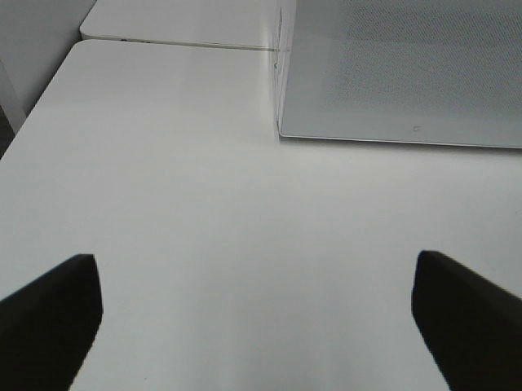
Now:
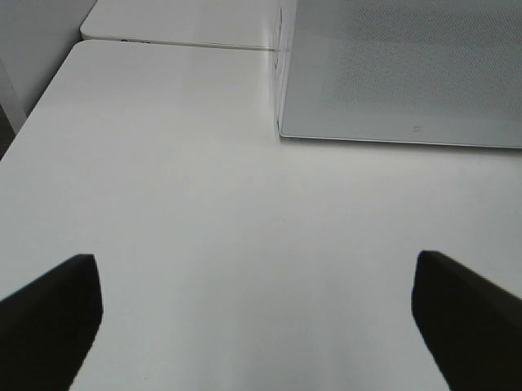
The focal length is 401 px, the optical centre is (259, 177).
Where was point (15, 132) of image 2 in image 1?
[15, 132]
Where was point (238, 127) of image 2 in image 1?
[238, 127]
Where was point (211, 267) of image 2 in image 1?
[211, 267]
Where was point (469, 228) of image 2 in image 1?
[469, 228]
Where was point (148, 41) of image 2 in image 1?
[148, 41]
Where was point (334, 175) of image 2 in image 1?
[334, 175]
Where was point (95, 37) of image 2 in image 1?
[95, 36]
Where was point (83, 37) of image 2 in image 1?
[83, 37]
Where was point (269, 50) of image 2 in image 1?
[269, 50]
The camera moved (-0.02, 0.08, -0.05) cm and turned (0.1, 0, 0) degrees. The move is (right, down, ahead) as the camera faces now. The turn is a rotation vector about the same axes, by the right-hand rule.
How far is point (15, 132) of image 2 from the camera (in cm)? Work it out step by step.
Match in image 1: (15, 132)
Lens distortion: small
With the camera's turn undone = (15, 132) rotated by (-0.1, 0, 0) degrees = (15, 133)
Parallax in y = 133 - 132 = 1 px, too small to triangulate
Depth by eye ≈ 58.8 cm
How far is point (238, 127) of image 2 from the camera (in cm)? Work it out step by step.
Match in image 1: (238, 127)
Lens distortion: small
With the camera's turn undone = (238, 127) rotated by (-0.1, 0, 0) degrees = (238, 128)
Parallax in y = 128 - 127 = 1 px, too small to triangulate
Depth by eye ≈ 55.2 cm
